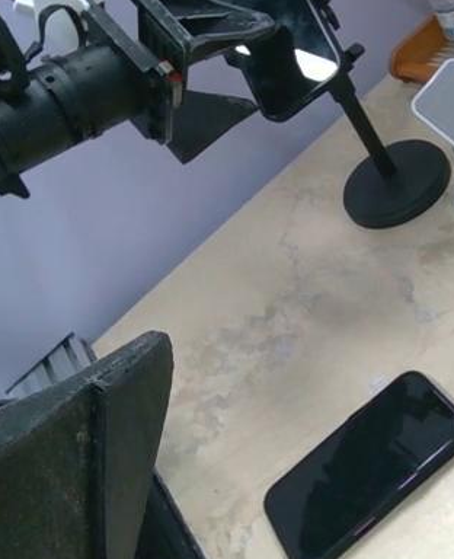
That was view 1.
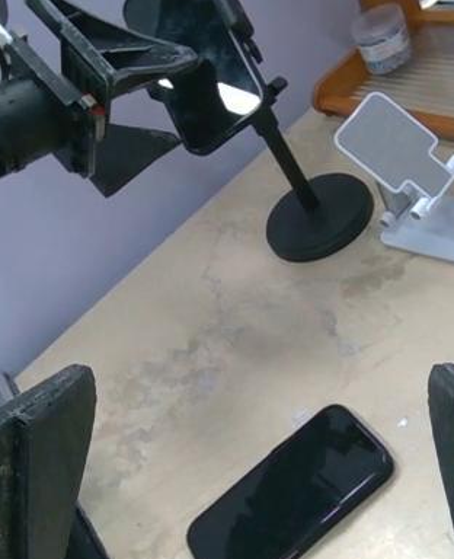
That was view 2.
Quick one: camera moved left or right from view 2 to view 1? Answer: left
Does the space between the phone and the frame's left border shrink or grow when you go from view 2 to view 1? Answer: grow
